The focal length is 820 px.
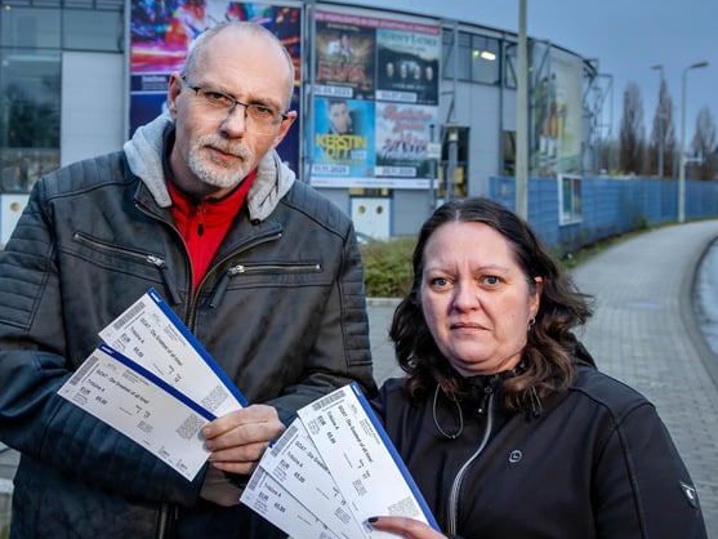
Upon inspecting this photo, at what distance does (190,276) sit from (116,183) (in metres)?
0.30

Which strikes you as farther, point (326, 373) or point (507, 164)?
point (507, 164)

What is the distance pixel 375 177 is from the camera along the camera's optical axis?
37.2 meters

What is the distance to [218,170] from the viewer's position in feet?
6.08

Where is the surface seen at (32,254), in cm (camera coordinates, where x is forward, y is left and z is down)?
(185, 77, -3)

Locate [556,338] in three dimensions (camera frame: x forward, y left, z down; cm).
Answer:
(189, -43, 15)

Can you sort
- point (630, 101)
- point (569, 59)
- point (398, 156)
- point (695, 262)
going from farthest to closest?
1. point (630, 101)
2. point (569, 59)
3. point (398, 156)
4. point (695, 262)

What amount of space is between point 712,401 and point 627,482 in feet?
24.2

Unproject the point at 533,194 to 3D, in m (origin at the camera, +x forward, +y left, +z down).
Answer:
(20.18, -4.14, -1.83)

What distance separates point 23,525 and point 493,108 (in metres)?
41.1

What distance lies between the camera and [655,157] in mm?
77551

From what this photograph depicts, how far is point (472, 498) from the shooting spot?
1.70 metres

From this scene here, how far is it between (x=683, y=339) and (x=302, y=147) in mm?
25178

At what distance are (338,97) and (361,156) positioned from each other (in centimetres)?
285

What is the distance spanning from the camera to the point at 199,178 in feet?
6.08

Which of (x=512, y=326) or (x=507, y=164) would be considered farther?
(x=507, y=164)

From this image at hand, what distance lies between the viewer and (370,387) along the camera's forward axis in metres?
2.20

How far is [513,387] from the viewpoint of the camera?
1.75 metres

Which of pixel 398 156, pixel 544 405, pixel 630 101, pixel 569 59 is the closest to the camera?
pixel 544 405

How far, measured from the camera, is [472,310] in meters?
1.80

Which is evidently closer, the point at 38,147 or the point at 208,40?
the point at 208,40

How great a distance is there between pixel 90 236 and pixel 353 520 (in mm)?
907

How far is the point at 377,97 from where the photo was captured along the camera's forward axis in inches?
1469
